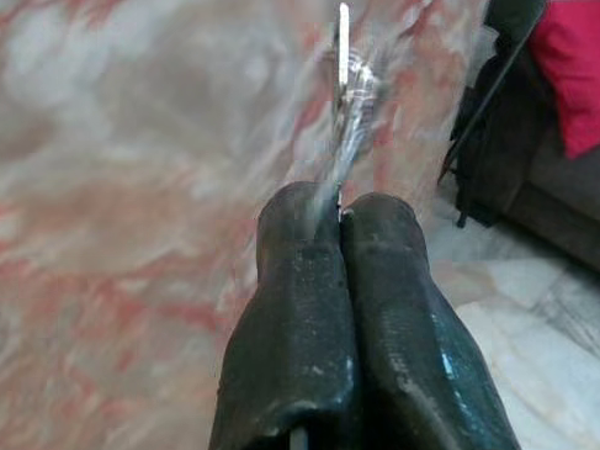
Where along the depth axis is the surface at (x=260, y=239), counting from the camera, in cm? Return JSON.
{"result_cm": 8.8}
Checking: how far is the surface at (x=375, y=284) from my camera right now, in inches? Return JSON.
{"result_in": 2.7}
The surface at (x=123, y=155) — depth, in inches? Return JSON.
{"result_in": 13.4}
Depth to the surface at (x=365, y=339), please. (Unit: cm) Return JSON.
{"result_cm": 6.3}
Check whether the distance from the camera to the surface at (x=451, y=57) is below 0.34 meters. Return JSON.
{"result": false}
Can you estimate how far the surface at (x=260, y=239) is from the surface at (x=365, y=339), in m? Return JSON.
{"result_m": 0.031}
